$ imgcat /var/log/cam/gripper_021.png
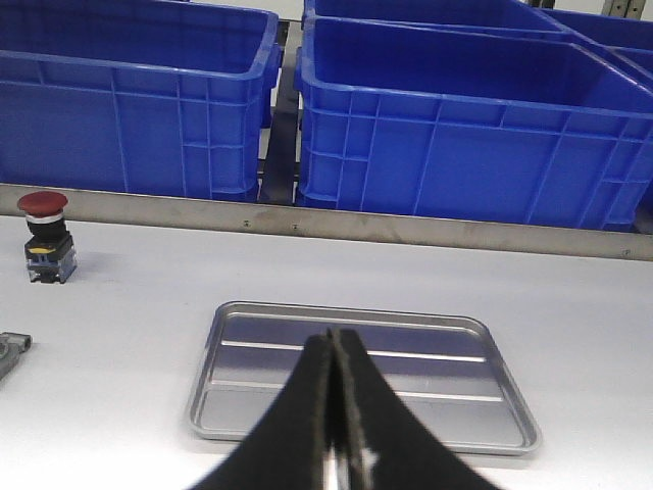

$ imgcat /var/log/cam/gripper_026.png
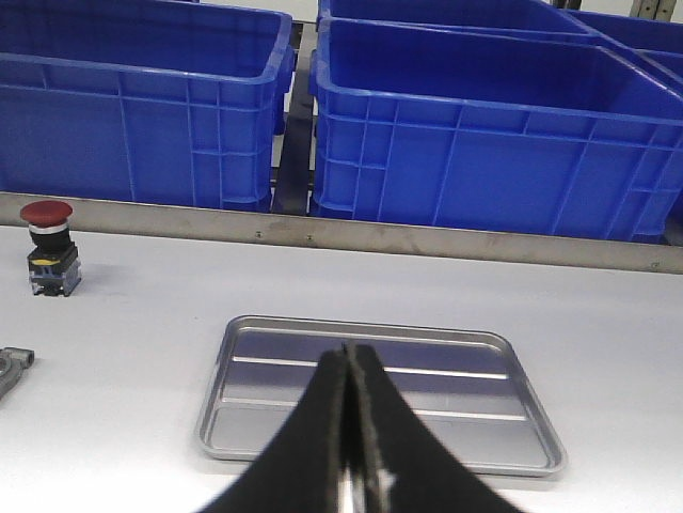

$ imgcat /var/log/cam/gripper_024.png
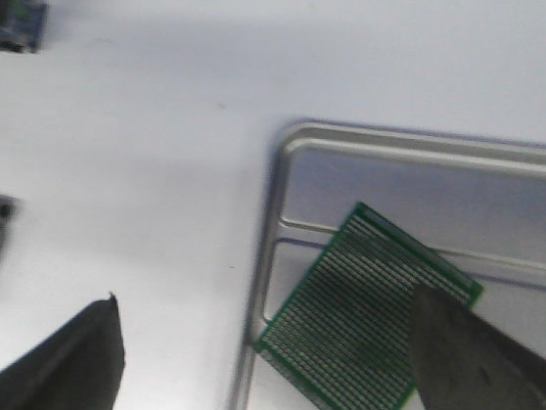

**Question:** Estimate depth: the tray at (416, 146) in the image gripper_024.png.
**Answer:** The depth is 21.8 centimetres.

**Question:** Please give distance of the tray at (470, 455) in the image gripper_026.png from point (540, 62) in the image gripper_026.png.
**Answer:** Estimated: 63.0 centimetres.

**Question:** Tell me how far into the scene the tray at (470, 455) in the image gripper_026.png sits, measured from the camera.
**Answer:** Close to 34.1 centimetres.

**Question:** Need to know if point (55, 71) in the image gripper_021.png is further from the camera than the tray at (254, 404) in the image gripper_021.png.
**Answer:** yes

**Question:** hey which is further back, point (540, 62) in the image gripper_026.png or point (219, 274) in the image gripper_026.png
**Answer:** It would be point (540, 62) in the image gripper_026.png.

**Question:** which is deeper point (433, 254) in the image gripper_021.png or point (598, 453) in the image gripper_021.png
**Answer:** Point (433, 254) in the image gripper_021.png, by depth.

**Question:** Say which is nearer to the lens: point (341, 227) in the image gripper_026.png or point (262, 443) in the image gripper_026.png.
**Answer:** point (262, 443) in the image gripper_026.png

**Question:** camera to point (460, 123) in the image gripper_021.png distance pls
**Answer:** Looks like 52.9 centimetres.

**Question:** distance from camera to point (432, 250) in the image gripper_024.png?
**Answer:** It's roughly 20.7 centimetres from the lens.

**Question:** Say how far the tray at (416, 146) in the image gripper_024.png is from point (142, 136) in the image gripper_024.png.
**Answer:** They're about 13.4 centimetres apart.

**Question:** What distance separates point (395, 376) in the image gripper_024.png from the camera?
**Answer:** That's 19.6 centimetres.

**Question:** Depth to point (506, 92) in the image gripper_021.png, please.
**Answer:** Approximately 80.4 centimetres.

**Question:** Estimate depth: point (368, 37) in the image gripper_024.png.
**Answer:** Roughly 23.9 centimetres from the viewpoint.

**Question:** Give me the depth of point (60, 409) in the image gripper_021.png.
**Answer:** 33.3 centimetres or so.

